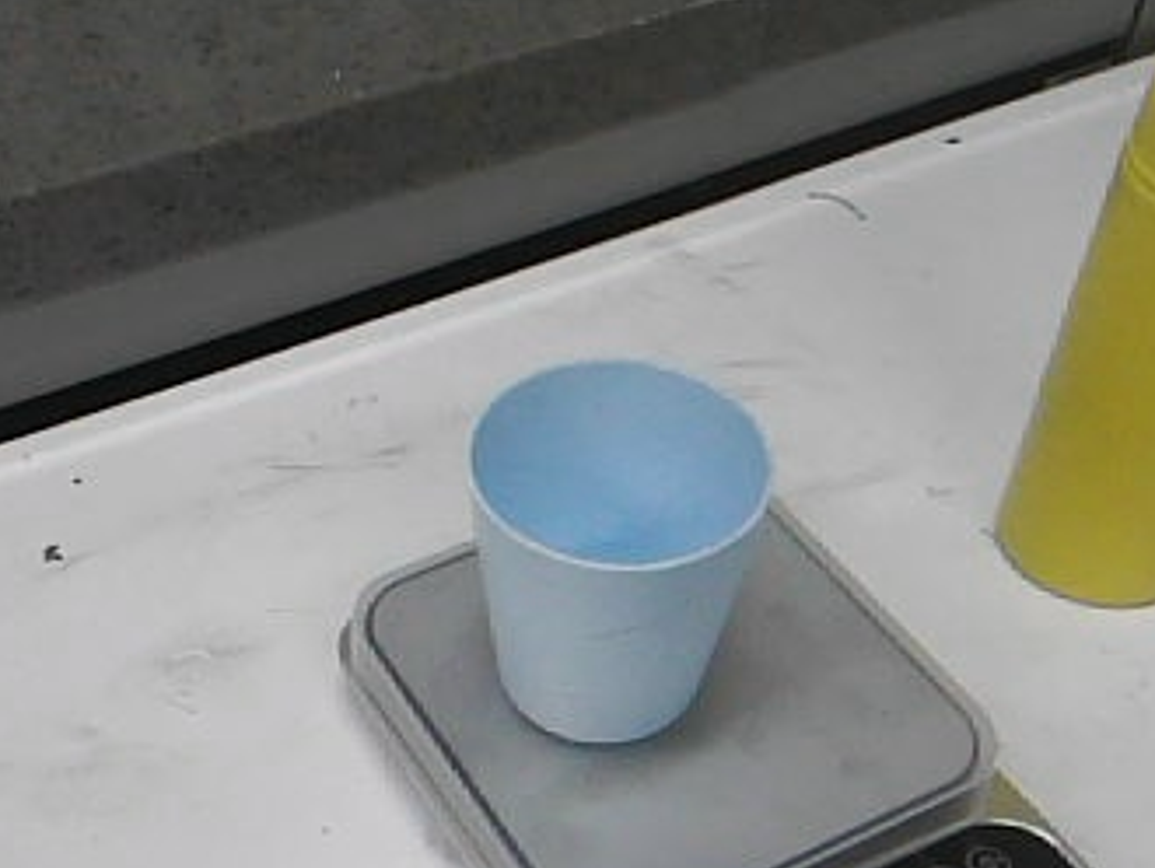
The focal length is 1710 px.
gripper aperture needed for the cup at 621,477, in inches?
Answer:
2.5 in
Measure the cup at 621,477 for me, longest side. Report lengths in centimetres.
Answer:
9.9 cm
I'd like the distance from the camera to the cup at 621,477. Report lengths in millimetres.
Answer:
456 mm
